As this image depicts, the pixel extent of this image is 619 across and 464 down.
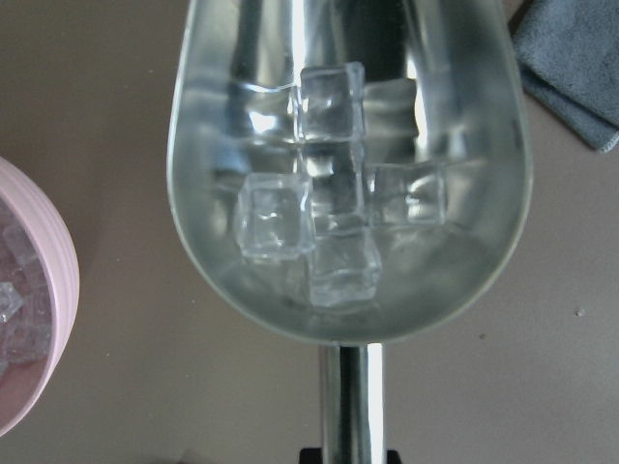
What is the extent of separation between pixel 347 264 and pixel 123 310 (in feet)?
0.921

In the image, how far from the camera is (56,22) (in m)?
0.289

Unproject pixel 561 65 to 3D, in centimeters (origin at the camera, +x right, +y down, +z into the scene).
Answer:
(16.4, -10.8, 29.2)

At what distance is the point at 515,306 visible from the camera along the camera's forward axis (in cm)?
35.1

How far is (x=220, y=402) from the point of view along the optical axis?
0.362 metres

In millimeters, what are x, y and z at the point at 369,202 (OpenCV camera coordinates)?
(18, -8, 133)

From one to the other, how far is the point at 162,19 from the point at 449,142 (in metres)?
0.218

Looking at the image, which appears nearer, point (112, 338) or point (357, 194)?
point (357, 194)

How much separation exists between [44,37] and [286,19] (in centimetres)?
23.8

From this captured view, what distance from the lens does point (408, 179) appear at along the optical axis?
0.152m

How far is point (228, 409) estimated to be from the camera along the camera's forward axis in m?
0.364

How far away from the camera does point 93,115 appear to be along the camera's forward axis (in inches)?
11.99

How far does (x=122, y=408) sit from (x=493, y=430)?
1.013 feet

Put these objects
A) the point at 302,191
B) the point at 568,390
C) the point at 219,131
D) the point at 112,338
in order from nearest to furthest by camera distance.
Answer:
the point at 302,191 → the point at 219,131 → the point at 112,338 → the point at 568,390

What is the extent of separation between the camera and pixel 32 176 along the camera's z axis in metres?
0.314

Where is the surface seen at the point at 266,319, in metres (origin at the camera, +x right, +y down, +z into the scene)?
(-0.011, 0.023, 0.115)

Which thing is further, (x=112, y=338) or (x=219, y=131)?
(x=112, y=338)

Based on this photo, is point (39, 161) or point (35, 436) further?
point (35, 436)

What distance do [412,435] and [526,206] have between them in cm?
21.0

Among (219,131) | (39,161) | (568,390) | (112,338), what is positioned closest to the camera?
(219,131)

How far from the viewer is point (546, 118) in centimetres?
31.5

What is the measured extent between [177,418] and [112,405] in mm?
53

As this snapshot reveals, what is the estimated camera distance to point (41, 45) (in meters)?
0.293
